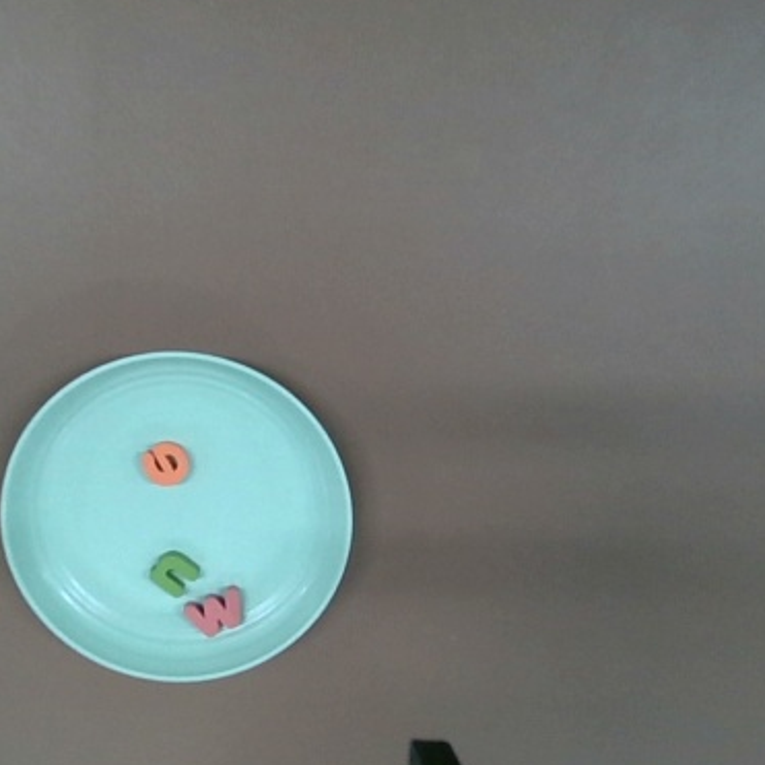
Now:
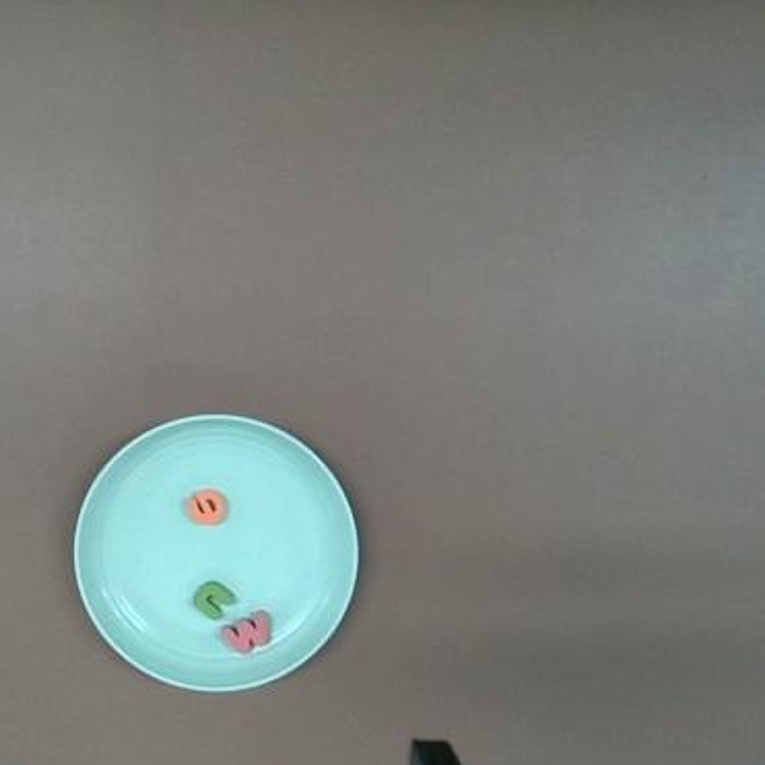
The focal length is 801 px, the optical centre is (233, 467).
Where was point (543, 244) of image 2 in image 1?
[611, 127]
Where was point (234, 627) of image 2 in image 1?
[199, 605]
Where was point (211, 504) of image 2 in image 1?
[171, 460]
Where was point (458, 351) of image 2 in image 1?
[490, 269]
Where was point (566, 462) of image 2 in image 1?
[615, 414]
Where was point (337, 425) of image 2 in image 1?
[331, 363]
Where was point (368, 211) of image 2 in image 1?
[380, 76]
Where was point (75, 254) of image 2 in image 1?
out of view
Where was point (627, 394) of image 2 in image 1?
[701, 329]
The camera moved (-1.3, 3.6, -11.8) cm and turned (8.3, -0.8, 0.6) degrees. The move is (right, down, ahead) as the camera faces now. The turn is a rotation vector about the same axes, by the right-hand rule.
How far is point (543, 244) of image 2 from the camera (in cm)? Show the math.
Match in image 1: (611, 127)
Lens distortion: small
Without the rotation = (611, 127) rotated by (-8.3, 0.8, -0.6) degrees = (603, 251)
Parallax in x = 603 - 543 = 60 px
Pixels from centre = 603 - 233 = 370 px
Depth = (focal length * move right - pixels from centre * move ahead) / parallax = (801 * (-1.3) - 370 * (-11.8)) / 60 = (-1041.3 - (-4366)) / 60 = 3324.7 / 60 = 55.4 cm
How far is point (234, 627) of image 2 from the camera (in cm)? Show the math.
Match in image 1: (199, 605)
Lens distortion: small
Without the rotation = (199, 605) rotated by (-8.3, 0.8, -0.6) degrees = (211, 729)
Parallax in y = 729 - 627 = 102 px
Pixels from centre = 729 - 467 = 262 px
Depth = (focal length * move down - pixels from centre * move ahead) / parallax = (801 * 3.6 - 262 * (-11.8)) / 102 = (2883.6 - (-3091.6)) / 102 = 5975.2 / 102 = 58.6 cm
